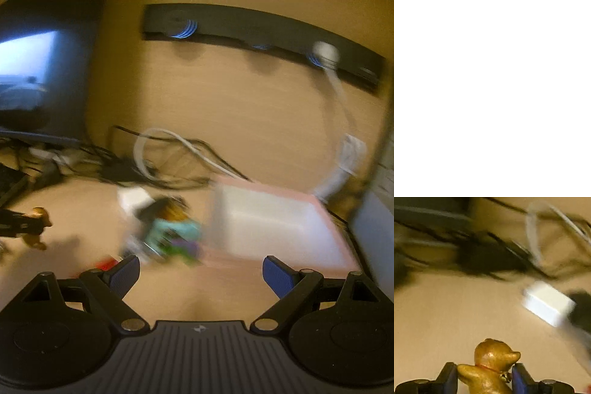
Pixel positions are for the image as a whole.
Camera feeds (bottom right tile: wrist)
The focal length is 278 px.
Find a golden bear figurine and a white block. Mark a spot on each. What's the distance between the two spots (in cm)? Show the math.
Golden bear figurine: at (494, 354), depth ≈ 14.1 cm
White block: at (550, 302), depth ≈ 34.2 cm
Difference in the image plane ≈ 8.3 cm
Depth difference = 34.2 - 14.1 = 20.1 cm
Total distance = √(difference in the image plane² + depth difference²) = √(8.3² + 20.1²) = 21.7 cm
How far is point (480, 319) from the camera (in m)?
0.321
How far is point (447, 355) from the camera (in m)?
0.267
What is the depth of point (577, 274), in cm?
46.9
